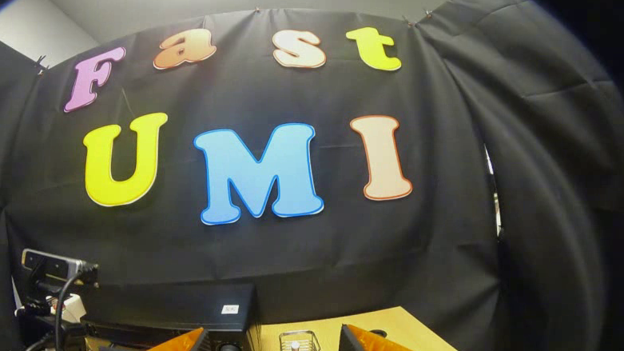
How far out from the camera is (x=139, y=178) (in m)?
0.63

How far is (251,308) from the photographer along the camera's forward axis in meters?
0.38

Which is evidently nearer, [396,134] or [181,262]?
[181,262]

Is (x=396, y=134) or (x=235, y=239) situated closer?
(x=235, y=239)

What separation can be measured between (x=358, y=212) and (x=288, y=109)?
394 millimetres

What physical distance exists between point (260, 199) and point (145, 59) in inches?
29.85

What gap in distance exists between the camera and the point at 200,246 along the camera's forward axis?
2.016 ft

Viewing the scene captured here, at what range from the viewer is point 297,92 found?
2.535 ft

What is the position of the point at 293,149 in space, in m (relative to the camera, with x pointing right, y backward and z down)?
(-0.049, -0.719, -0.084)

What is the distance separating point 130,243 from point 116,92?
61.1 centimetres

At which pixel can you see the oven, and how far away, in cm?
(228, 332), 28.3 cm

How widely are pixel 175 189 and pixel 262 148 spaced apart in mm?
276

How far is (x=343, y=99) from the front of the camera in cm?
79.0

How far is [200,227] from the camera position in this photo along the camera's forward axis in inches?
24.72

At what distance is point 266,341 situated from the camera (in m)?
0.48

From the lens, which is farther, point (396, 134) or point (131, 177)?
point (396, 134)

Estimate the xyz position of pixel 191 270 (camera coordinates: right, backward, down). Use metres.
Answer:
(-0.324, -0.593, 0.284)

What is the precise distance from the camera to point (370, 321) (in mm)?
567
